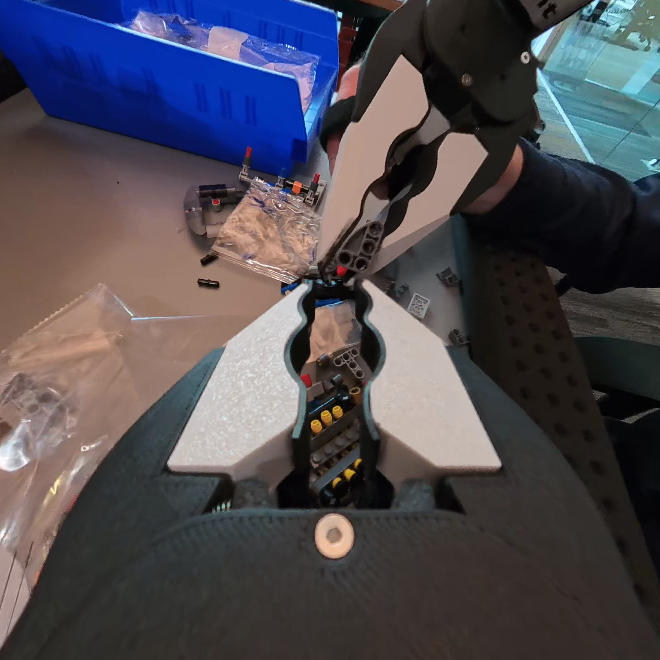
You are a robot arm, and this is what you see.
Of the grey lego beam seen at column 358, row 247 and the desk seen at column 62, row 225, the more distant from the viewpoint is the desk.
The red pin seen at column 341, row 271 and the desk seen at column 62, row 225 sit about 10.4in from each other.
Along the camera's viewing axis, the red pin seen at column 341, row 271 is 5.9in out.
